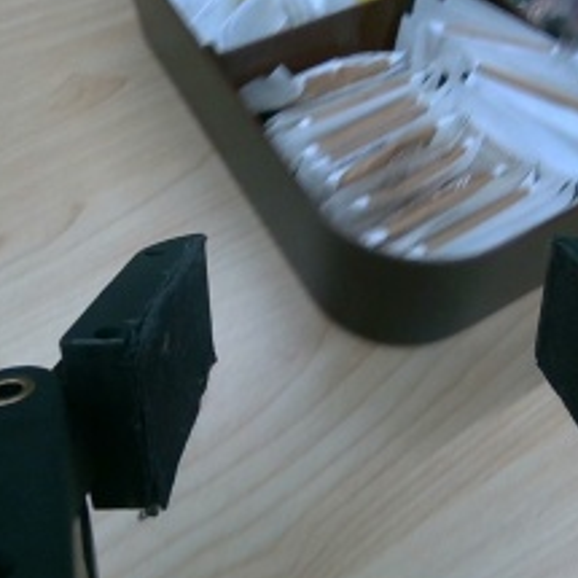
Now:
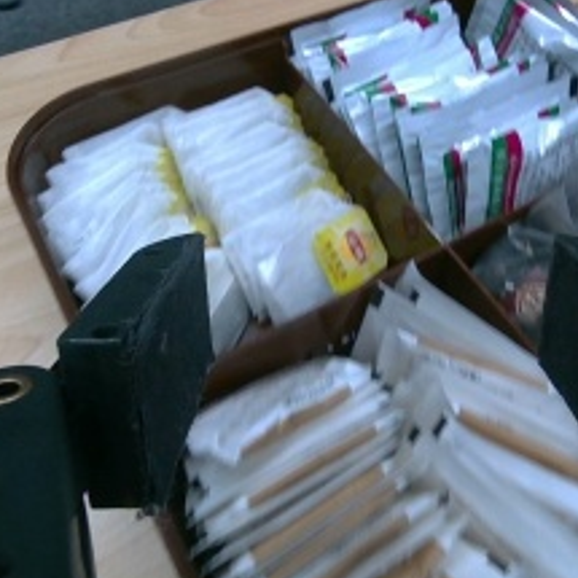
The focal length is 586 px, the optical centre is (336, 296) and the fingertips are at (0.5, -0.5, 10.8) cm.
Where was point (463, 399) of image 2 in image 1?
[484, 58]
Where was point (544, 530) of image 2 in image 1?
[547, 140]
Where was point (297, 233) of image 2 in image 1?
out of view
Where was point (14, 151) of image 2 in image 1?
out of view
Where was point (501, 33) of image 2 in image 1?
out of view
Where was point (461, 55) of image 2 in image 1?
out of view
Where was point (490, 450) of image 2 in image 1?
[505, 87]
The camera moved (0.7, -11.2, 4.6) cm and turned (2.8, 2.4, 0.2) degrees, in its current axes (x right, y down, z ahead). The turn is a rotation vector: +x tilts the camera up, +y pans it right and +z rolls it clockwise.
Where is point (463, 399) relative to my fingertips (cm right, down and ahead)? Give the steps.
Same point in image 1: (484, 58)
Lens distortion: small
Without the rotation = (484, 58) rotated by (-2.8, -2.4, -0.2) degrees = (455, 92)
Parallax in y = 92 - 399 = -307 px
Pixels from centre = 92 - 296 = -204 px
Depth = (focal length * move down - pixels from centre * move ahead) / parallax = (586 * (-11.2) - (-204) * 4.6) / (-307) = (-6563.2 - (-938.4)) / (-307) = -5624.8 / (-307) = 18.3 cm
Right of the camera = (x - centre x) * depth / focal length = (463 - 336) * 18.3 / 586 = 4.0 cm
Down from the camera = (y - centre y) * depth / focal length = (399 - 296) * 18.3 / 586 = 3.2 cm
Offset = (right, down, depth) - fingertips = (4.0, 3.2, 18.3) - (0.5, -0.5, 10.8) = (3.5, 3.7, 7.5) cm
Would closing now pinch that exact spot? no
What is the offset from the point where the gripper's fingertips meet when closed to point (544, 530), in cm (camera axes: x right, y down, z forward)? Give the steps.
Same point in image 1: (547, 140)
Lens distortion: small
Without the rotation = (547, 140) rotated by (-2.8, -2.4, -0.2) degrees = (517, 172)
Parallax in y = 172 - 530 = -358 px
Pixels from centre = 172 - 296 = -124 px
Depth = (focal length * move down - pixels from centre * move ahead) / parallax = (586 * (-11.2) - (-124) * 4.6) / (-358) = (-6563.2 - (-570.4)) / (-358) = -5992.8 / (-358) = 16.7 cm
Right of the camera = (x - centre x) * depth / focal length = (544 - 336) * 16.7 / 586 = 5.9 cm
Down from the camera = (y - centre y) * depth / focal length = (530 - 296) * 16.7 / 586 = 6.7 cm
Offset = (right, down, depth) - fingertips = (5.9, 6.7, 16.7) - (0.5, -0.5, 10.8) = (5.4, 7.2, 5.9) cm
Would closing now pinch that exact spot? no
